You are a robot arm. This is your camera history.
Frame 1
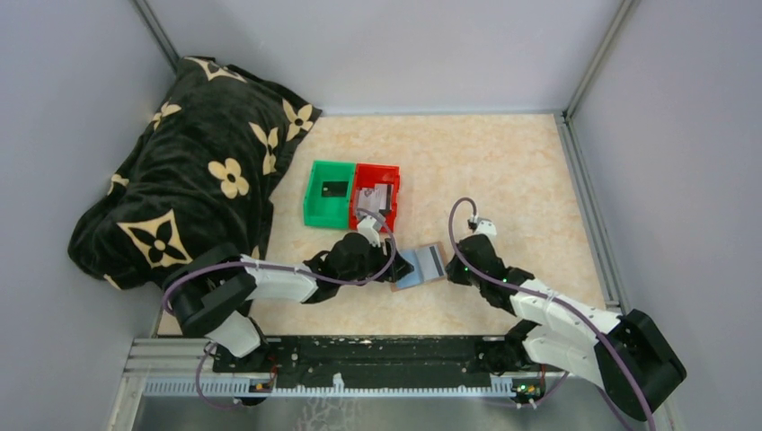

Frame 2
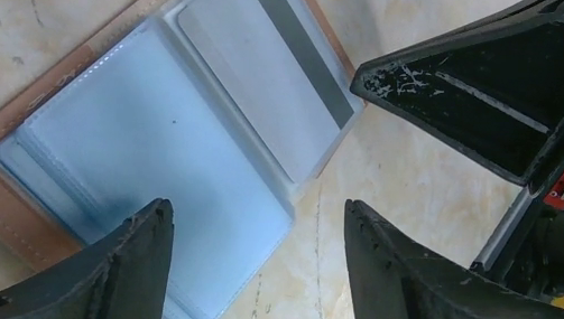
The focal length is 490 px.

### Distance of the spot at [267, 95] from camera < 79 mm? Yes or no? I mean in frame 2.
no

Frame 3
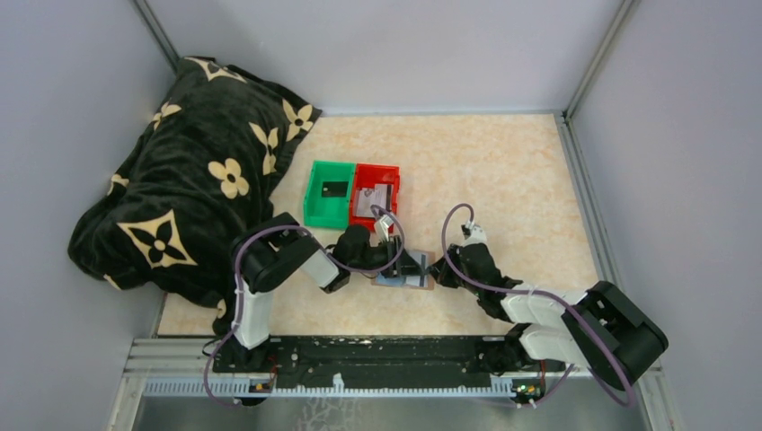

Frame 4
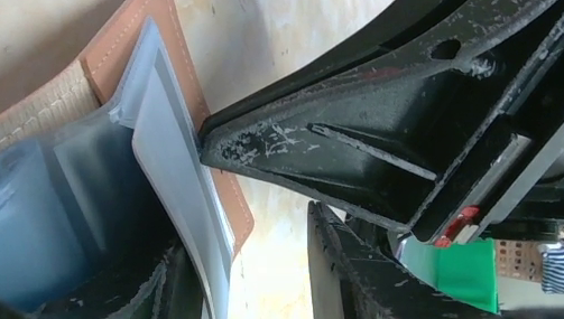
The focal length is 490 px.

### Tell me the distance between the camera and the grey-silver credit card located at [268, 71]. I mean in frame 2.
The depth is 196 mm.

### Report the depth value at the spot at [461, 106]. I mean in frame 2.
That's 201 mm.

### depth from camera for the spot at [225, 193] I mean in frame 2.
Somewhere near 176 mm.

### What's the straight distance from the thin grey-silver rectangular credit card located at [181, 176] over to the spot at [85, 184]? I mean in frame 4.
roughly 32 mm

